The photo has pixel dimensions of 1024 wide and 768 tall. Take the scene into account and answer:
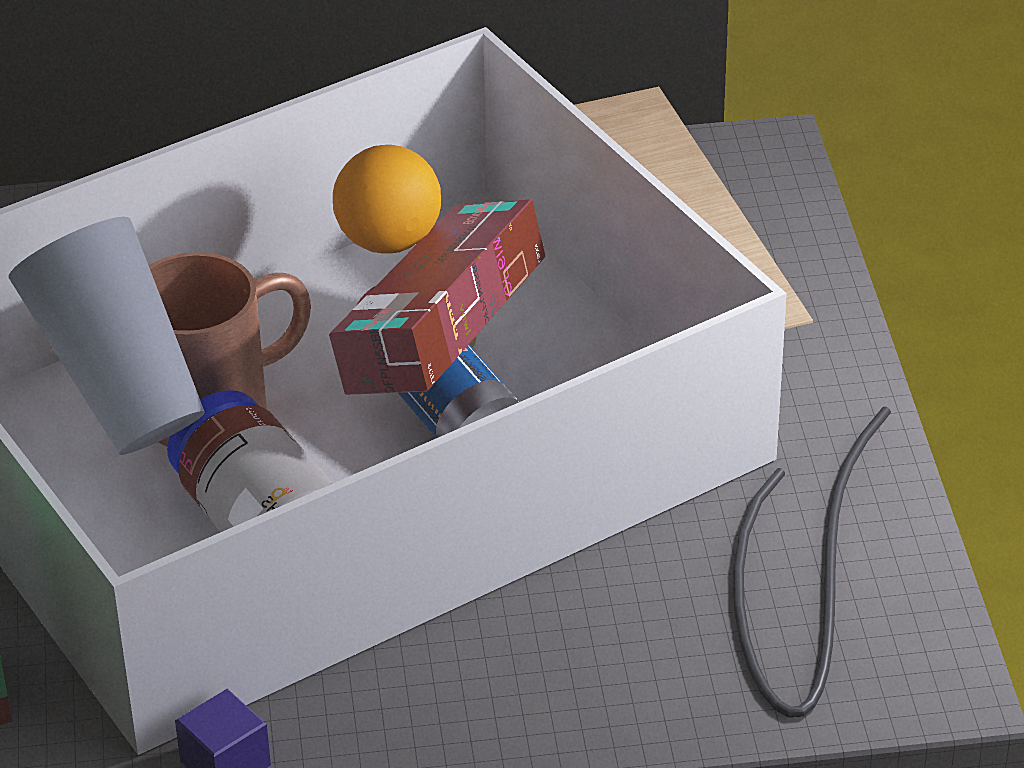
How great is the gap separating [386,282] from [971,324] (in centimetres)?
162.5

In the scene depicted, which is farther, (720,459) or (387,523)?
(720,459)

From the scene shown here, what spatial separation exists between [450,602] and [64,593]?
20.5cm

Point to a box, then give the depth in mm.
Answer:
(437, 298), 1584 mm

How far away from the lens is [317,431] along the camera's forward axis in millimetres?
1686

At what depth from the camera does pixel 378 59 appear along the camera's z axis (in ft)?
7.363

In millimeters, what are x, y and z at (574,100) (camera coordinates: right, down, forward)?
(48, -218, 2293)

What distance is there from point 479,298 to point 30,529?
0.912 feet

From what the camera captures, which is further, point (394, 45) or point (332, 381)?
point (394, 45)

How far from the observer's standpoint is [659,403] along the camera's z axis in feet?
5.188

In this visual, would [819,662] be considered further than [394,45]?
No

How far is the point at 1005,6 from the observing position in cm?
359.7

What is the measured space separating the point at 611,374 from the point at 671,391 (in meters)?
0.049

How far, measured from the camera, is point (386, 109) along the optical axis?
1.766 metres

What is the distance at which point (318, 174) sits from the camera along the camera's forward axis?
1.765 m

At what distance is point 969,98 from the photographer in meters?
3.457

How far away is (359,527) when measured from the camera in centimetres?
150.4

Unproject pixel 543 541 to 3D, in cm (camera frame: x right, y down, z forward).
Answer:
(1.7, 8.4, 159.3)
